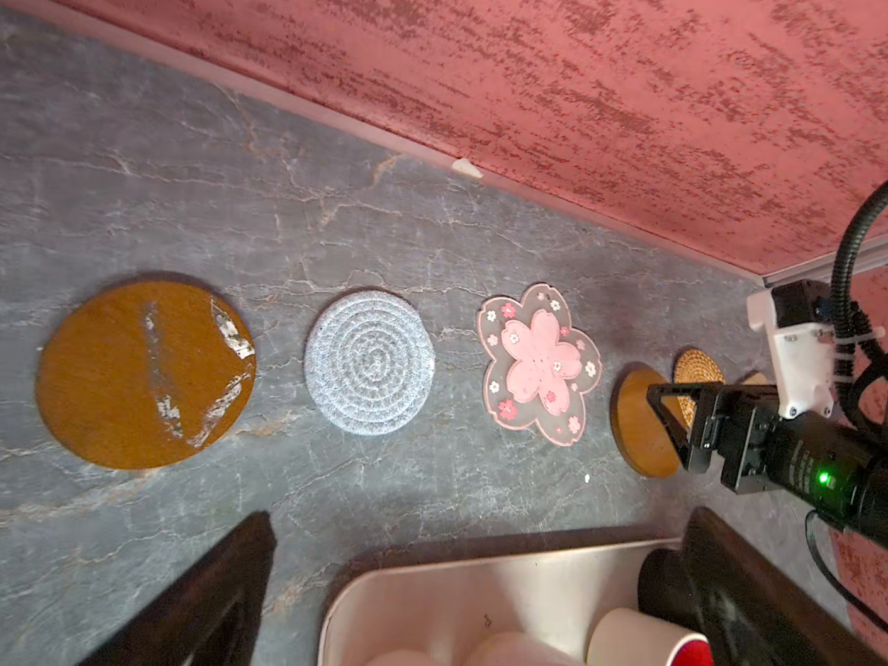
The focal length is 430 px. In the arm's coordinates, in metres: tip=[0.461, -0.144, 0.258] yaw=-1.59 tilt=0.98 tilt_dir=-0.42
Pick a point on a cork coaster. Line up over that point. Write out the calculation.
Cork coaster: pixel (150, 359)
Where the gripper would land: (298, 501)
Gap right in the picture ≈ -0.101 m
Gap up in the picture ≈ 0.077 m
Picture right, in the arm's axes = (cos(yaw), sin(yaw)) = (cos(-1.59), sin(-1.59)) = (-0.019, -1.000)
Picture up, in the arm's axes = (-sin(yaw), cos(yaw)) = (1.000, -0.019)
Move = gap right × picture right + gap up × picture up = -0.101 × (-0.019, -1.000) + 0.077 × (1.000, -0.019) = (0.079, 0.100) m
New position = tip + move = (0.461, -0.144) + (0.079, 0.100) = (0.540, -0.044) m
Distance to move = √(0.079² + 0.100²) = 0.127 m
Lined up before moving (within 0.02 m)? 0.127 ≥ 0.02, so no
